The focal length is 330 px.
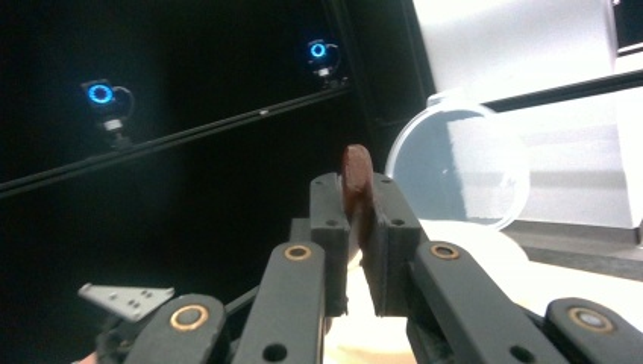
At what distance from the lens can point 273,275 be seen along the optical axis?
0.211ft

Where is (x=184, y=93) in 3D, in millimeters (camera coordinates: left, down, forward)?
(482, -311, 1159)

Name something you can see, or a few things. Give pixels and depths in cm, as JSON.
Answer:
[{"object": "spoon", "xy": [357, 179], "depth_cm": 9.1}, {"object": "lid", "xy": [460, 166], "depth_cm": 32.3}]

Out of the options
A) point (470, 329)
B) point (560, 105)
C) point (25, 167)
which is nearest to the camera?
point (470, 329)

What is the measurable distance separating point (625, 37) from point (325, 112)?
1.24m

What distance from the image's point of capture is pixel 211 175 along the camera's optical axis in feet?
4.02

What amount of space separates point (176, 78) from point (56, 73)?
1.086 feet

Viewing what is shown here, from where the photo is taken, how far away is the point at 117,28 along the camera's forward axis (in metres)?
1.03

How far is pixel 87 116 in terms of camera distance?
39.54 inches

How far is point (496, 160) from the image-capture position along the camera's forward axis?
0.29 metres

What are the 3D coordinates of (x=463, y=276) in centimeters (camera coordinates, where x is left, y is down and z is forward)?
(-2.7, 1.8, 6.3)

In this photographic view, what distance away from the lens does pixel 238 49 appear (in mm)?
1263

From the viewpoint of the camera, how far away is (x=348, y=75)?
1552mm

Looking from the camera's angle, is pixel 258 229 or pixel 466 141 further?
pixel 258 229

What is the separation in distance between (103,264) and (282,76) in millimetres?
947

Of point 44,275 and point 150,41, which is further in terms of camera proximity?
point 150,41

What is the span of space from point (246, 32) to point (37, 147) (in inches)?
31.12

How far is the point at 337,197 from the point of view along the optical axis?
3.74 inches
